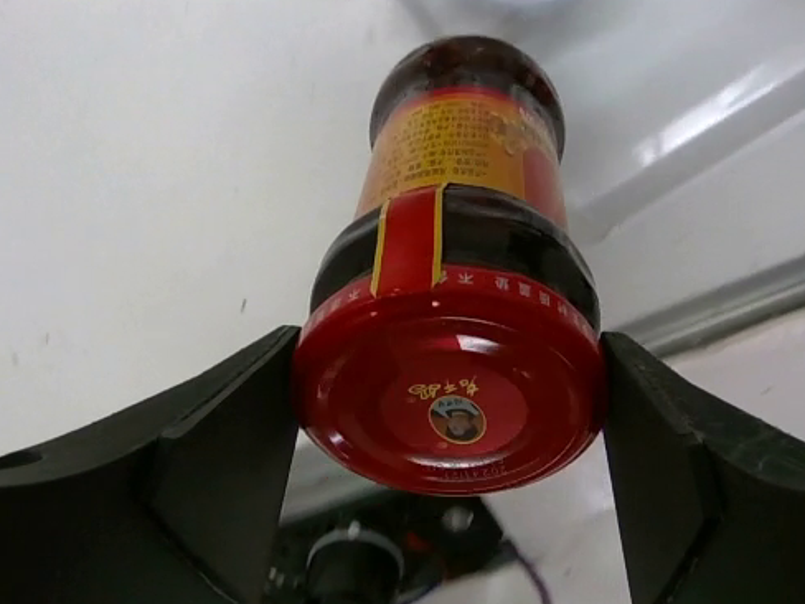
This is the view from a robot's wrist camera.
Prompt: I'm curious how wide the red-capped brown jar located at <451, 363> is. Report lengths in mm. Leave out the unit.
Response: 56

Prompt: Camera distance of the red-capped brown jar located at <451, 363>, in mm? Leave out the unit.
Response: 125

